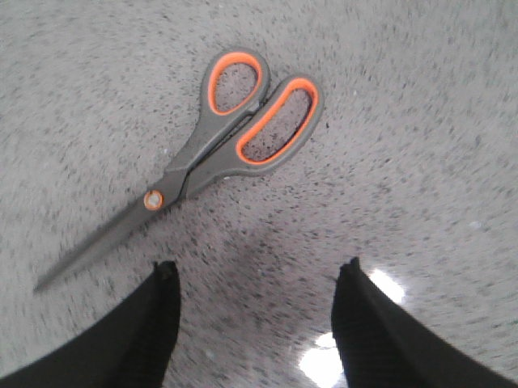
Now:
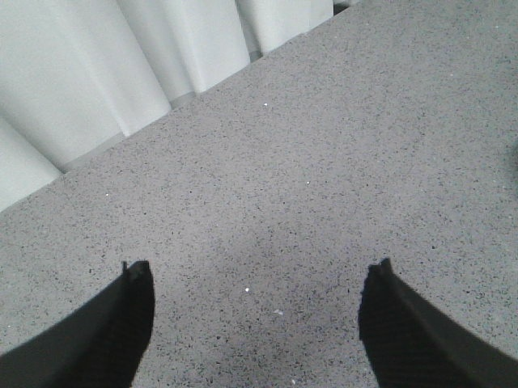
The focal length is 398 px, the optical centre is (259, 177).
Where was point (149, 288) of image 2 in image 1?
on the gripper
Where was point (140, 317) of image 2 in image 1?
on the gripper
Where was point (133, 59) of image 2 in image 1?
out of view
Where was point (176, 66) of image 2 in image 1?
out of view
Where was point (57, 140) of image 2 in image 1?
out of view
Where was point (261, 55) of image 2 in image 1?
out of view
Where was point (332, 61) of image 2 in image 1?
out of view
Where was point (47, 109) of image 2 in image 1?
out of view
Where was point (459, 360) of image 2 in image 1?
on the gripper
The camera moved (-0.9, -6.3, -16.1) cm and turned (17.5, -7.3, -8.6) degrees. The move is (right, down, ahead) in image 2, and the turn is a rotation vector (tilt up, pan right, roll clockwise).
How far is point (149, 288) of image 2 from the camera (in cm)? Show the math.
In image 1: it moves with the camera, so can't triangulate
Estimated depth ≈ 10.6 cm
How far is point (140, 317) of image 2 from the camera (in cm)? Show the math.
In image 1: it moves with the camera, so can't triangulate
Estimated depth ≈ 9.9 cm
